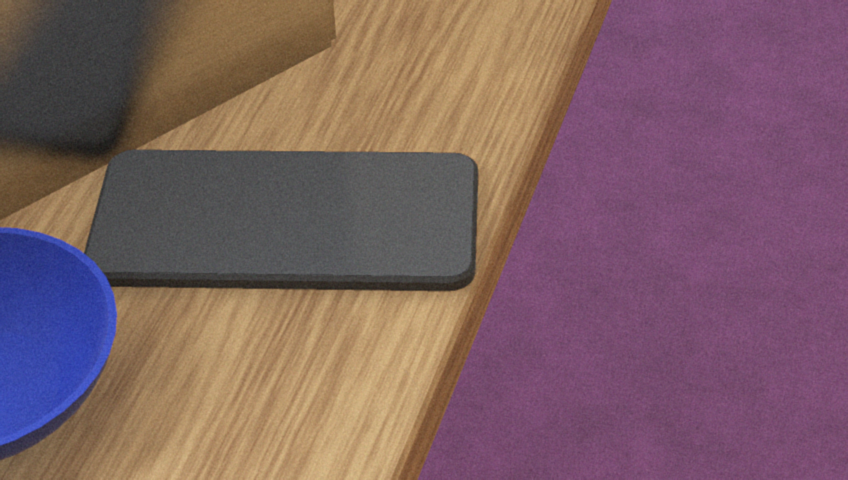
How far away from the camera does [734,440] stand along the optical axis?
1.572 meters

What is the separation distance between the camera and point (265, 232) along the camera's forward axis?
0.663 meters

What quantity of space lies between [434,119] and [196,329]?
15.5 cm

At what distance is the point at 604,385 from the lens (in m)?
1.625

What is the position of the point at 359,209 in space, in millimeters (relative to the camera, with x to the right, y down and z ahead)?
(-27, -13, 671)

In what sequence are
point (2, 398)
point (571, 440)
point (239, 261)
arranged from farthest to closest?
point (571, 440)
point (239, 261)
point (2, 398)

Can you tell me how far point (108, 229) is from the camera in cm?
66.6

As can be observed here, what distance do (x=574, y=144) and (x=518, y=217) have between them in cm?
118.9

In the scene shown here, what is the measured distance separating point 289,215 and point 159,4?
0.104 m

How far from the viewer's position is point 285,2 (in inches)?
28.55

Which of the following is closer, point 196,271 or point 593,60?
point 196,271

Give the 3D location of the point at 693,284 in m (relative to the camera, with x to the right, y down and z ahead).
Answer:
(0.285, 0.047, 1.719)

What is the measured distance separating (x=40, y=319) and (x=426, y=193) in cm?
16.5

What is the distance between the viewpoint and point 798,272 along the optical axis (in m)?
1.727

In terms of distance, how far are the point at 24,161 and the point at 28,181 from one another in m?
0.011

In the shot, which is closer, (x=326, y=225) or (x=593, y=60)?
(x=326, y=225)

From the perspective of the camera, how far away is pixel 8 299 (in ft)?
2.082

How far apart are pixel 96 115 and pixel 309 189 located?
0.096m

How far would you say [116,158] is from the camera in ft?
2.288

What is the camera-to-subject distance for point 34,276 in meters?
0.632

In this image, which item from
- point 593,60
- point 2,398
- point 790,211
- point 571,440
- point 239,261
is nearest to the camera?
point 2,398

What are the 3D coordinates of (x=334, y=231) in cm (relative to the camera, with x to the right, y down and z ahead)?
(-3.6, -0.3, 66.2)

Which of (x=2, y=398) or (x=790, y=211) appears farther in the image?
(x=790, y=211)
